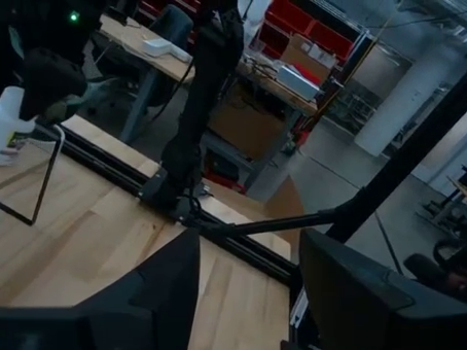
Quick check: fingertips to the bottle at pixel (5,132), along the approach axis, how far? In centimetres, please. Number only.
31.1
